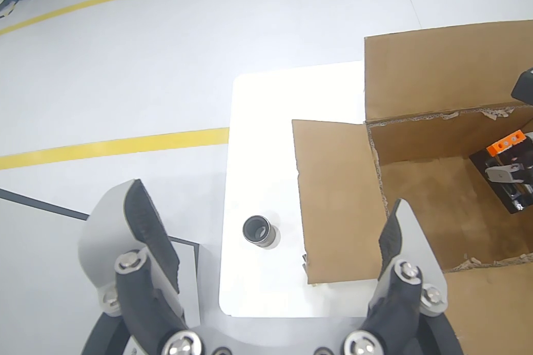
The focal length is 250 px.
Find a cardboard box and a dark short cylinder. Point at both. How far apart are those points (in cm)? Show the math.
Cardboard box: at (532, 313), depth ~ 25.2 cm
Dark short cylinder: at (258, 231), depth ~ 44.5 cm
Gap in the image plane ~ 32.8 cm
Depth gap = 44.5 - 25.2 = 19.3 cm
Total distance = sqrt(gap in the image plane**2 + depth gap**2) = sqrt(32.8**2 + 19.3**2) = 38.1 cm
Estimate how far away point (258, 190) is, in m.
0.544
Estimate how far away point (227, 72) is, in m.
1.471
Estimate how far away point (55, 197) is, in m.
1.303
